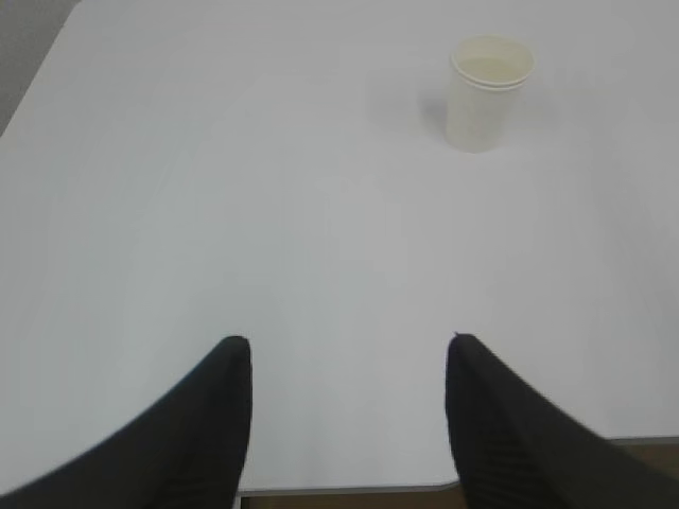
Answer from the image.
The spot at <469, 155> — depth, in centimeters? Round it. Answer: approximately 50 centimeters
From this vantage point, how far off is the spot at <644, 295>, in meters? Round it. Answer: approximately 0.40 meters
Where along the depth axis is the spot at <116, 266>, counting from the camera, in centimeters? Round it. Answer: approximately 42 centimeters
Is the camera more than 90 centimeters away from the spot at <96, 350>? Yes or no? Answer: no
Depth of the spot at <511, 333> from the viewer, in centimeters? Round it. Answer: approximately 38 centimeters
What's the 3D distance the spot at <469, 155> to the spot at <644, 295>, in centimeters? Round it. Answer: approximately 19 centimeters
